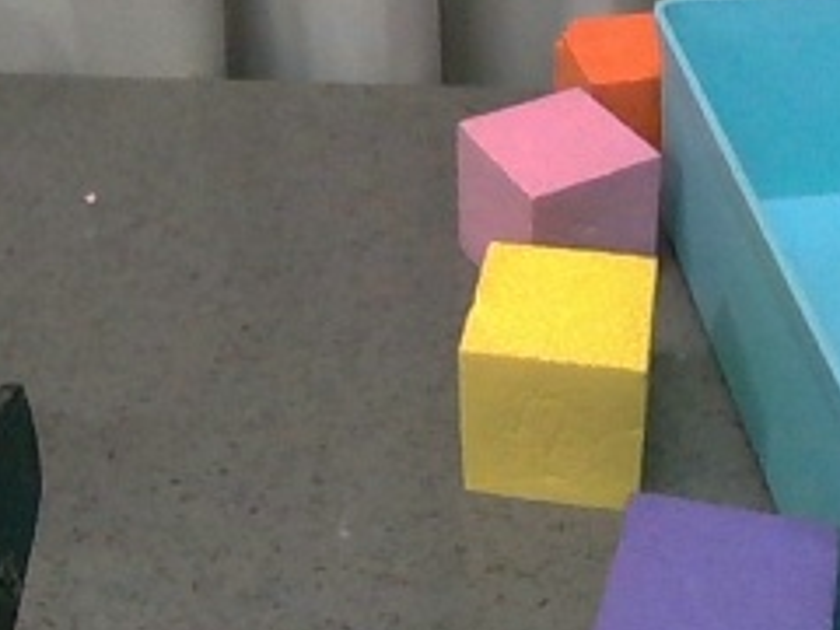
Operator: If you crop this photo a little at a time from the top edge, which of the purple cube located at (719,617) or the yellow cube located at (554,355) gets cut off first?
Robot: the yellow cube
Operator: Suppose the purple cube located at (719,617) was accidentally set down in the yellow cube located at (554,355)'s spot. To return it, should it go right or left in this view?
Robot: right
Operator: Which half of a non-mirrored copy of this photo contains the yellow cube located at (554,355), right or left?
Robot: right
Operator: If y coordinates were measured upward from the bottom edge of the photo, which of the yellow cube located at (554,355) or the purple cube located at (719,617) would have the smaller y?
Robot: the purple cube
